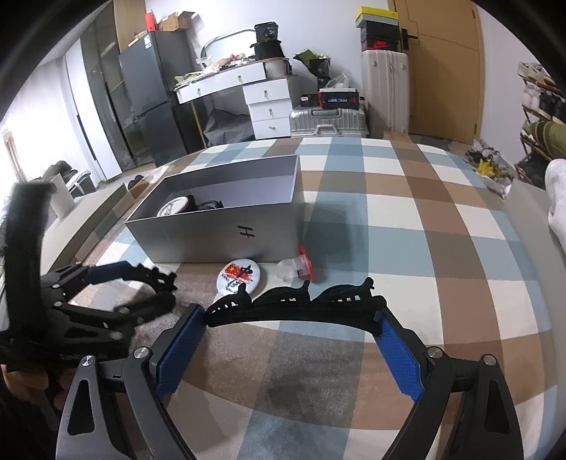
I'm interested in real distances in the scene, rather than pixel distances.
| point-to-point distance the point at (265, 429)–the point at (464, 155) | 2006 mm. |
| Distance (the point at (209, 85), the point at (290, 294)) | 1793 mm. |
| the point at (265, 429) z-depth | 101 mm. |
| camera-to-point at (290, 294) distance | 104 mm. |
